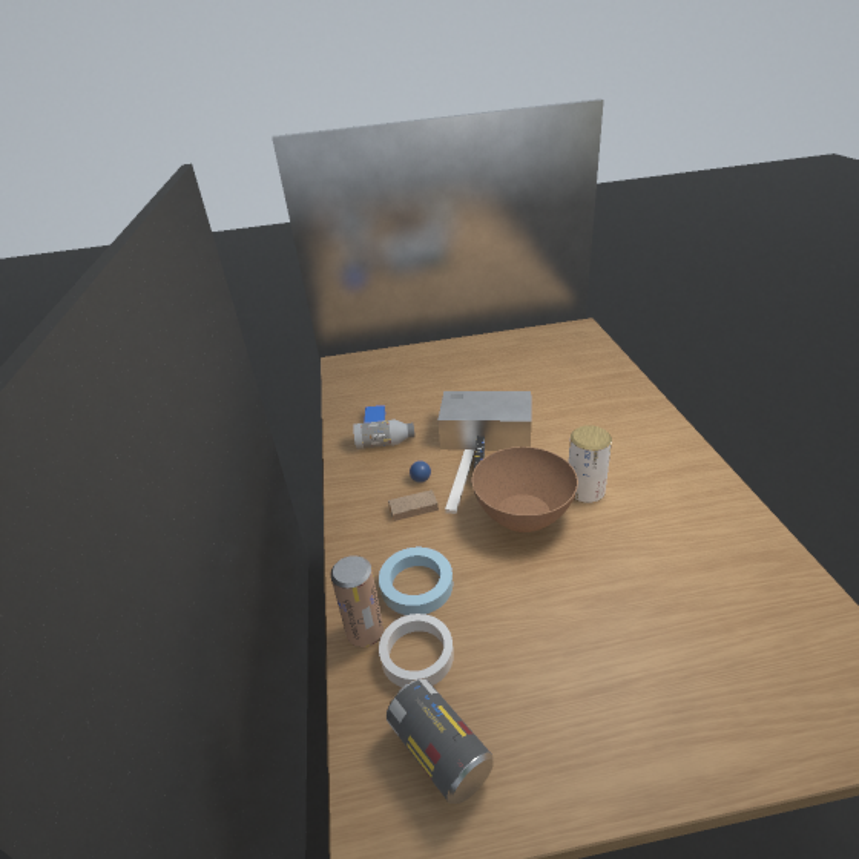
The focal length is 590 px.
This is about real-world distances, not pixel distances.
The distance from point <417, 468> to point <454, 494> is 8 cm.
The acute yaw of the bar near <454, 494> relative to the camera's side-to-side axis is 76°.
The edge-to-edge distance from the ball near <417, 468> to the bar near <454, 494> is 5 cm.
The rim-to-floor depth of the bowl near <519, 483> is 8 cm.
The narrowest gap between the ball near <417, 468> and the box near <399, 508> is 3 cm.
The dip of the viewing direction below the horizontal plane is 36°.
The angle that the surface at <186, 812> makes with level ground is 90°.
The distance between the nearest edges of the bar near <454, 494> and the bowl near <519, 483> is 5 cm.
